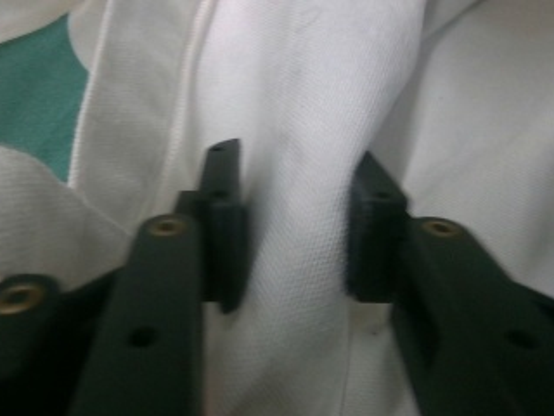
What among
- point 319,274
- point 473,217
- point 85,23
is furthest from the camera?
point 85,23

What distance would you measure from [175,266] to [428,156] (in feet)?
0.325

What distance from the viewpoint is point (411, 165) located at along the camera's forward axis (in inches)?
5.07

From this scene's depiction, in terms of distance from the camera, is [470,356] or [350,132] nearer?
[470,356]

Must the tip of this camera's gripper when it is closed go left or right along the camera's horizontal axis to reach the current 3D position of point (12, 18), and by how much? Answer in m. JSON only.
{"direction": "left", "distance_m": 0.109}

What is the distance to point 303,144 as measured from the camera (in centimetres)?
9.2

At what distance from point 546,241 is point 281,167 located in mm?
95

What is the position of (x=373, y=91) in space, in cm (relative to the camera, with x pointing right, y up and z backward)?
(2.3, 2.9, -9.3)

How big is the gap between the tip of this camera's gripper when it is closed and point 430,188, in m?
0.056

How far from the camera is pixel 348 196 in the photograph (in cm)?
8.4

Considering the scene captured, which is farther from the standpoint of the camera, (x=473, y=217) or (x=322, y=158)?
(x=473, y=217)

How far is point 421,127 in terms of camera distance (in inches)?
5.07

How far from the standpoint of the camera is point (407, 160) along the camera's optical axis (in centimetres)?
12.9

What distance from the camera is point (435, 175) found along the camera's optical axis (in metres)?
0.129

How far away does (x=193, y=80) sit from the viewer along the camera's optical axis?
0.133 m

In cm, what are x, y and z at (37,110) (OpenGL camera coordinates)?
(-9.4, 3.9, -14.2)

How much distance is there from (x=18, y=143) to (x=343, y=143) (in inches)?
4.93

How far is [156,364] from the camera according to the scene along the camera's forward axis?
47 millimetres

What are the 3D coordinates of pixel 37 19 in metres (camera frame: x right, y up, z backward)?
(-0.101, 0.079, -0.152)

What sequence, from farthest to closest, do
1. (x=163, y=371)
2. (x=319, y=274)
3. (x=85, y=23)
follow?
(x=85, y=23) > (x=319, y=274) > (x=163, y=371)

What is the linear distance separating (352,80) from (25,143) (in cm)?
12.4

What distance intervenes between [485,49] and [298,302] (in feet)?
0.366

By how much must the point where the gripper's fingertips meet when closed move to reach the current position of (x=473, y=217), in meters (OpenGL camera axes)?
(0.065, -0.008, -0.018)

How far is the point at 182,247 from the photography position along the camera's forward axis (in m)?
0.068

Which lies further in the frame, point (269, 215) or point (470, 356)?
point (269, 215)

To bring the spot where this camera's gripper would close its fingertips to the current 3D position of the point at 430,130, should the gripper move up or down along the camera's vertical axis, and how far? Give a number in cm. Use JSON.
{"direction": "up", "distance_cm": 2.1}
